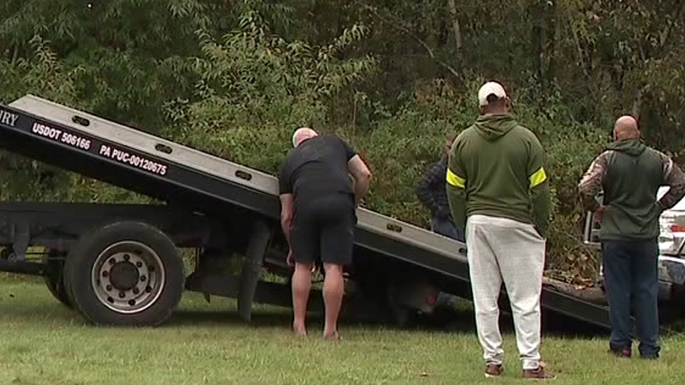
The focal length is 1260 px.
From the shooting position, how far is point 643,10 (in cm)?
1684

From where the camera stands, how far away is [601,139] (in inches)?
588

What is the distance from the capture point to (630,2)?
16.9 meters

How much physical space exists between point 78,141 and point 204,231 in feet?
4.22

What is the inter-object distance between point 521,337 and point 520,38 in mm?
10280

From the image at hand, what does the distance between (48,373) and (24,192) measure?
8.06 metres

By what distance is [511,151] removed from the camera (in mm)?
7549

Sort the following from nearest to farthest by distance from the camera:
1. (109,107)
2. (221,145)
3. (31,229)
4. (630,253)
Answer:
(630,253) → (31,229) → (221,145) → (109,107)

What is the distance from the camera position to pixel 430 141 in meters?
13.9

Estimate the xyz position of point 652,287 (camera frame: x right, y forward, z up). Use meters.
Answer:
(2.11, 8.38, -0.65)

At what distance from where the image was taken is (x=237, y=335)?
9326 millimetres

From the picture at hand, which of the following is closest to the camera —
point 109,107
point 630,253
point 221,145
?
point 630,253

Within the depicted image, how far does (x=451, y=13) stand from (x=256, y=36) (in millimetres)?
3632

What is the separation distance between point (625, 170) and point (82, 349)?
373 centimetres

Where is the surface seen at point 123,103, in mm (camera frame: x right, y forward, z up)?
(-2650, 15868, 1083)

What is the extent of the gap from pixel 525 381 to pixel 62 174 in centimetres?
774

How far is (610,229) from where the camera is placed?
8340mm

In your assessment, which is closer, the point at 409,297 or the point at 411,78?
the point at 409,297

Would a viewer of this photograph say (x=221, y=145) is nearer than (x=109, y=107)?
Yes

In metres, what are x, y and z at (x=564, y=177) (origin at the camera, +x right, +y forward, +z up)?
(2.46, 13.80, 0.17)

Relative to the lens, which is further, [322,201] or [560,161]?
[560,161]

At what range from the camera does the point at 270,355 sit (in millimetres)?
8155

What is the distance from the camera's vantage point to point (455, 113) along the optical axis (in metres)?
15.0
